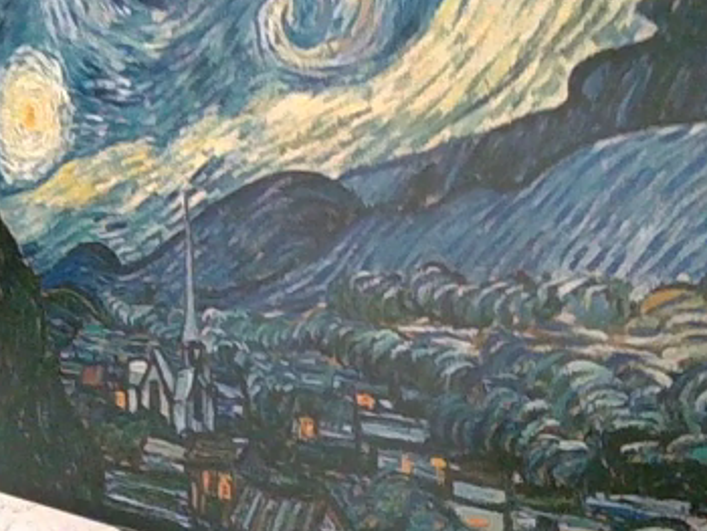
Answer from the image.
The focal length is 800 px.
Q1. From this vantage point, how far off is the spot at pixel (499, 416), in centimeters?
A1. I'd say 11.7 centimeters.

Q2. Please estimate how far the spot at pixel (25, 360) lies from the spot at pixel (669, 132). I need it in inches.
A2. ~5.7 inches

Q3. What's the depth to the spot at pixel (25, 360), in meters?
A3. Estimated at 0.180 meters.

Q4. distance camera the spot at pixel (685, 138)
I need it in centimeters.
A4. 10.3 centimeters or so.

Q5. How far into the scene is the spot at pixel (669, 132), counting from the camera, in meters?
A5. I'd estimate 0.104 meters.

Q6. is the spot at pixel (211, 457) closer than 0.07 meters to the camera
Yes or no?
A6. No.

